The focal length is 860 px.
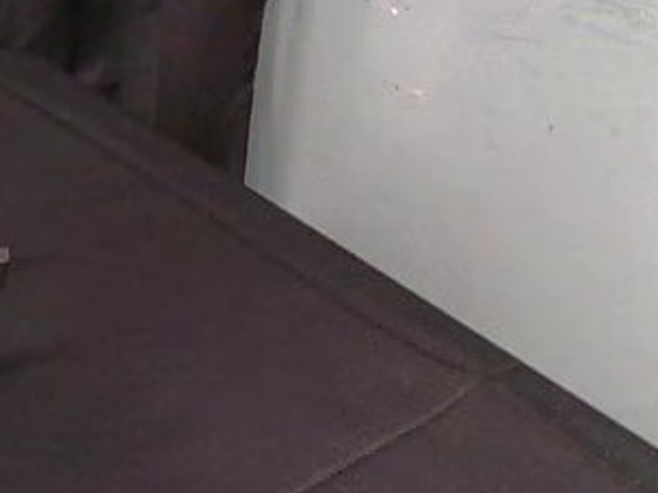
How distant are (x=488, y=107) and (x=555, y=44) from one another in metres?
0.081

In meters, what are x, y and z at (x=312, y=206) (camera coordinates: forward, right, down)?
(0.994, -0.021, -0.044)

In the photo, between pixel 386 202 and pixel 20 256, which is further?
pixel 386 202

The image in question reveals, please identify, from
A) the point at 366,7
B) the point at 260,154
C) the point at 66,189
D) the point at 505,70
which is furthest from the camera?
the point at 260,154

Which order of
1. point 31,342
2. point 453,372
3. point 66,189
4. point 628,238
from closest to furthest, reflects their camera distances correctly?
point 31,342 < point 453,372 < point 66,189 < point 628,238

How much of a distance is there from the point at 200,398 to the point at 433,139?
19.40 inches

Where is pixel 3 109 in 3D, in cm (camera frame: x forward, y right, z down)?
(67.7, -26.5, -11.3)

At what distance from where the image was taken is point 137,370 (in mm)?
421

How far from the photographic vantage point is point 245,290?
50.3 cm

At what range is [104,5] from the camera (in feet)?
2.785

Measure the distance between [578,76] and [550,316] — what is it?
20.7cm

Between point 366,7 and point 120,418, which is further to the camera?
point 366,7

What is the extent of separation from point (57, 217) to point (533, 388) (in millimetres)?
308

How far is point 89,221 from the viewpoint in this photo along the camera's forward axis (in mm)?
543

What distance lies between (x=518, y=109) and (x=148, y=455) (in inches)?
20.19

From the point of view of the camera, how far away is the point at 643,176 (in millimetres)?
705

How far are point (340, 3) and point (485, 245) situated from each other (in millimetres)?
285

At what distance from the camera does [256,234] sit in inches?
22.32

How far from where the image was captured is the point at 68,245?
0.512 meters

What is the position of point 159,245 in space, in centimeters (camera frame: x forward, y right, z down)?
(53.1, -10.7, -0.1)

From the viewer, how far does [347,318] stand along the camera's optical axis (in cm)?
49.7

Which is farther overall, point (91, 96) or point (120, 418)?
point (91, 96)

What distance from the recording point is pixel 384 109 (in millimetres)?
882
